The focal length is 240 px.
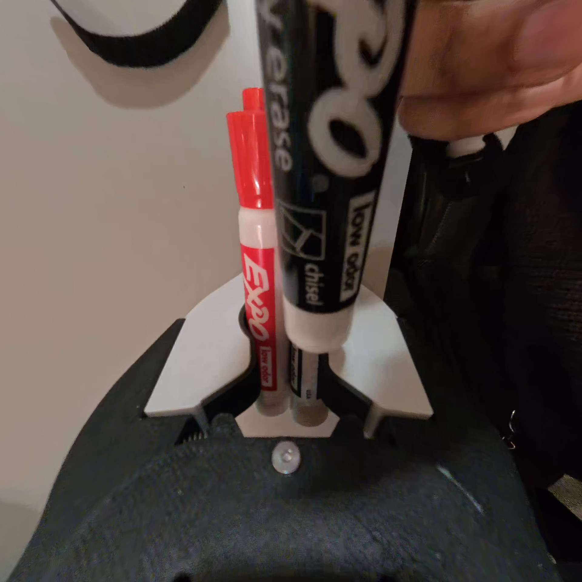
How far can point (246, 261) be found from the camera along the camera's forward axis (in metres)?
0.08

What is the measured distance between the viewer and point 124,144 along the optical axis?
0.17 m

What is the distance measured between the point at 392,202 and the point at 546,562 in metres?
0.18

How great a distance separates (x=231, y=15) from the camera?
16.5 centimetres

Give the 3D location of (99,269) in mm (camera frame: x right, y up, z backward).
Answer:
(-136, 15, -174)

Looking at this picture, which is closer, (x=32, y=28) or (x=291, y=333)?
(x=291, y=333)

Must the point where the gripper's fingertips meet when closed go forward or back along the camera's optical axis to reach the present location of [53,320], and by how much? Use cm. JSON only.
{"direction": "forward", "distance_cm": 3.0}

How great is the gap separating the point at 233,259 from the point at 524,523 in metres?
0.17

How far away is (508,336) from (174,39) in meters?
0.32

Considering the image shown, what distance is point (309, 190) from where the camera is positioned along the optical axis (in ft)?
0.14

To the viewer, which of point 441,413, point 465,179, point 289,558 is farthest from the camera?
point 465,179

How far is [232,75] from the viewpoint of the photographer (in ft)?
0.55

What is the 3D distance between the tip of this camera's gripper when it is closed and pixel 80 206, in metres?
0.16

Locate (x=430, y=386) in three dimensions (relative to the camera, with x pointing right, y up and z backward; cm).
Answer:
(3.9, -2.7, -6.8)

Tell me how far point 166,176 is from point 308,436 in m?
0.21

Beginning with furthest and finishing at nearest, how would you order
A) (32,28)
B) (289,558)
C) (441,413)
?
(32,28) → (441,413) → (289,558)

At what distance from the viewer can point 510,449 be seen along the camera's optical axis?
0.784 feet

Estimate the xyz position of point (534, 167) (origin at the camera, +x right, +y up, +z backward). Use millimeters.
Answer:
(183, 93, -184)

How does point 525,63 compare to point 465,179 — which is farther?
point 465,179

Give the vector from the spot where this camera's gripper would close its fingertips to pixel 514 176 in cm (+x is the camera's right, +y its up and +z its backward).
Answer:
(17.9, 8.2, -4.9)

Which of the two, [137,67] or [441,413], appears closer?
[441,413]

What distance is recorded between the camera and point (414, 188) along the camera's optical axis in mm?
252

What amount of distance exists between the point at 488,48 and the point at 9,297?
0.28 meters

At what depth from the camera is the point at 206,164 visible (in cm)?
17.1

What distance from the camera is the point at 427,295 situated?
24.3 cm

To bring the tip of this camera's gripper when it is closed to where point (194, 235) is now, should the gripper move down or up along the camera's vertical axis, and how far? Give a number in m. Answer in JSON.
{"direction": "up", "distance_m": 0.031}

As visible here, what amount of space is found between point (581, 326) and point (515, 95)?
150mm
